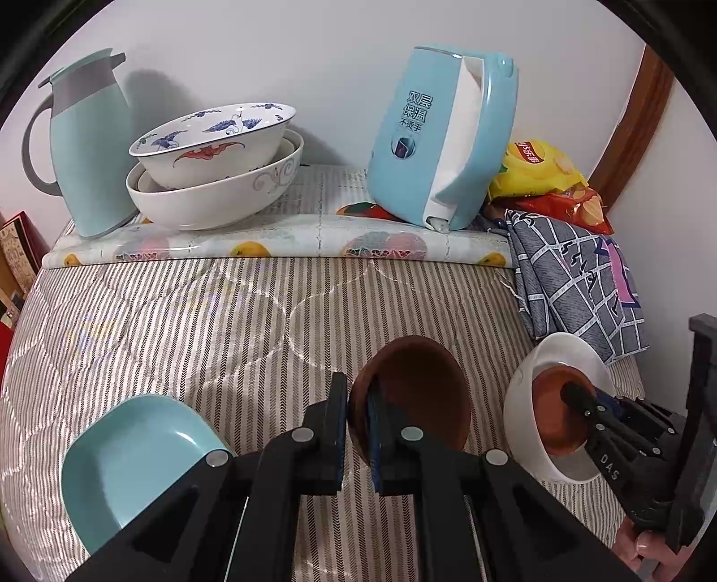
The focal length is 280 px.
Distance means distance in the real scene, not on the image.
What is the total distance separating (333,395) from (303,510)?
109 mm

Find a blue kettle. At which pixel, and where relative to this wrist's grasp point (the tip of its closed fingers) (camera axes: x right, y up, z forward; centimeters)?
[444,134], offset (8.2, 19.5, 7.2)

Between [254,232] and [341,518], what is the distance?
0.793ft

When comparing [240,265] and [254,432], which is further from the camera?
[240,265]

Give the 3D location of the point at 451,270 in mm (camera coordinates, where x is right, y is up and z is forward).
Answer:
(102, 43, 274)

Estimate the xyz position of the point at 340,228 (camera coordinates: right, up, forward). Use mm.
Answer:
(-13, 76, 245)

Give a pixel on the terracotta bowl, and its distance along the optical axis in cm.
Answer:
[551, 417], 16.0 cm

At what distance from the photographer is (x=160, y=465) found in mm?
126

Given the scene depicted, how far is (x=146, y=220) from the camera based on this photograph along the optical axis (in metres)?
0.256

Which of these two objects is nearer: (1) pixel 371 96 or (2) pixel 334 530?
(2) pixel 334 530

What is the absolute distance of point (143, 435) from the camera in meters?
0.130

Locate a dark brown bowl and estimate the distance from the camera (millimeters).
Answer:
[421,394], 134 millimeters

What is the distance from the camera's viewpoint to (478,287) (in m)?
0.270

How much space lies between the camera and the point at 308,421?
8.9cm

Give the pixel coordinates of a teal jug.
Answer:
(85,148)

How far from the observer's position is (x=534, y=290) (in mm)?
236

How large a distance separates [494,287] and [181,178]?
12.77 inches

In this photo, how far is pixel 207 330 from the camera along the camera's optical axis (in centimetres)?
20.0

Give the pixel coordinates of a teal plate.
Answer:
(130, 452)

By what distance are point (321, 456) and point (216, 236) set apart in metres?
0.226

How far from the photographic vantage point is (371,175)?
291mm

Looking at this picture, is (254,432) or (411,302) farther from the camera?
(411,302)
